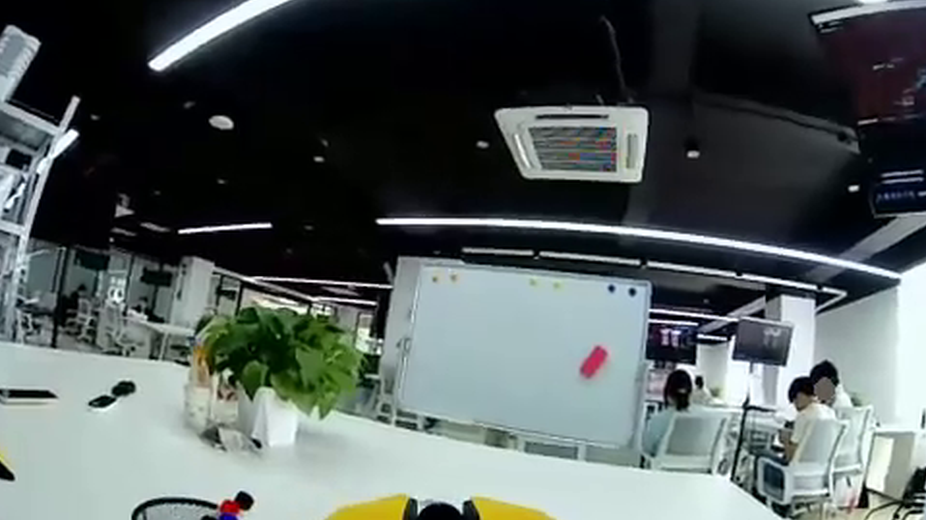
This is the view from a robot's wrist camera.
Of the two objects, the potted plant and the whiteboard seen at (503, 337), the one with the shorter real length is the potted plant.
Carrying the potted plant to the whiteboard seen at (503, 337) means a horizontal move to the right in the frame.
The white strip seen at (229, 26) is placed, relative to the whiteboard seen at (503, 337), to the left in this shot.
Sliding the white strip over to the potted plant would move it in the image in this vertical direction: down.
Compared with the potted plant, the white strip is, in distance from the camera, farther.
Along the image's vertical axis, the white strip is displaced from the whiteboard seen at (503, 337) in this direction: up.
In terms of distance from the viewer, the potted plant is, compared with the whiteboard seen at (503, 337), closer.
